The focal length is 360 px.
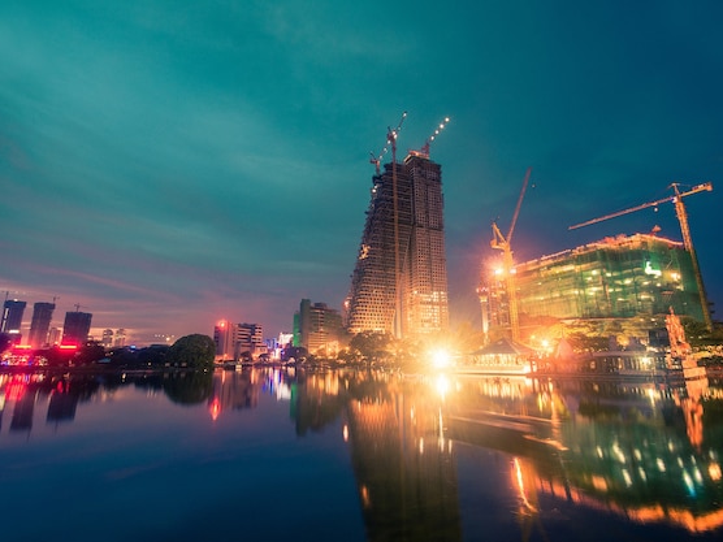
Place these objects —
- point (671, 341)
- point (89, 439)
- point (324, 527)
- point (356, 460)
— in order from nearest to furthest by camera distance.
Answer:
point (324, 527) → point (356, 460) → point (89, 439) → point (671, 341)

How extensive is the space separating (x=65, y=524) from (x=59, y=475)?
6.73 metres

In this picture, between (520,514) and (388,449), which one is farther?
(388,449)

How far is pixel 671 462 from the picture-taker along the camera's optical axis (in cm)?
1474

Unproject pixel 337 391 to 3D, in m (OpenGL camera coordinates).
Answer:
(-3.26, -16.77, -50.04)

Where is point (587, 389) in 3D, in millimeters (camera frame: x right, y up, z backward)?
(25726, -13626, -41221)

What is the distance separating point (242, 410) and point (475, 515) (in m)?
29.9

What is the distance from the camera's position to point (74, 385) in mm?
65579

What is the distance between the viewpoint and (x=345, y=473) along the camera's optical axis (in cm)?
1538

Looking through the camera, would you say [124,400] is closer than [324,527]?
No

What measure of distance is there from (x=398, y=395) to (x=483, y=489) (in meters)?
29.0

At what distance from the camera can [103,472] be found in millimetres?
16806

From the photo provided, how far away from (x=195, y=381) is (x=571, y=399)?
234ft

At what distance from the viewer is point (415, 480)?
44.7 feet

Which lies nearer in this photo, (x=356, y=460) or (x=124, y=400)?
(x=356, y=460)

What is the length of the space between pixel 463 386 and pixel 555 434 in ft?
101

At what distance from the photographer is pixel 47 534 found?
1069 cm

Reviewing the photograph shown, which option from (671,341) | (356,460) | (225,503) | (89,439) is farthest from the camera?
(671,341)

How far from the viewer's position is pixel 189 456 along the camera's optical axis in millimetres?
19226

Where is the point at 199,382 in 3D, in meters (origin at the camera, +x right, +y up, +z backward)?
(-32.57, -22.81, -73.86)

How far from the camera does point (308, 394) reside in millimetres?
48993

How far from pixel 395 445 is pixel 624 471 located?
9.78 metres

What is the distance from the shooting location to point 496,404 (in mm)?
31265
